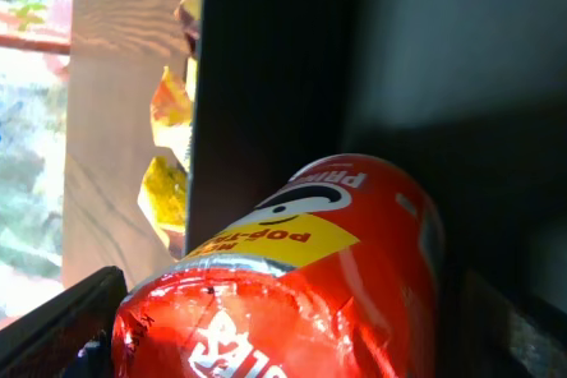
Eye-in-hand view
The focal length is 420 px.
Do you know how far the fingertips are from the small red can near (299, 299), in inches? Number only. 1.1
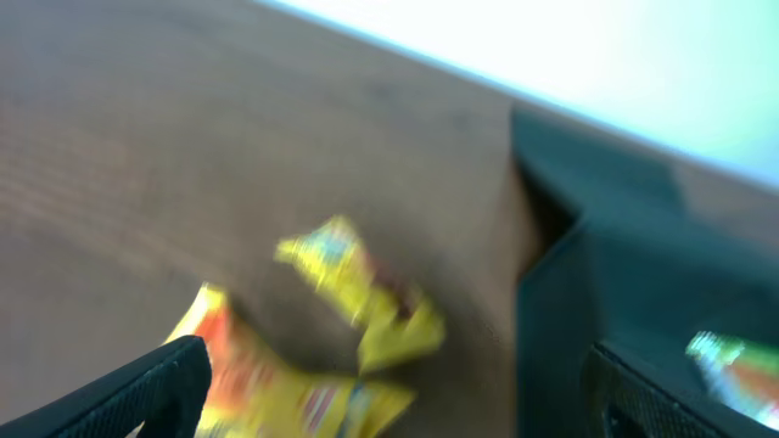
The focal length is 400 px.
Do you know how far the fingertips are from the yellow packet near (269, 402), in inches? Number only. 4.0
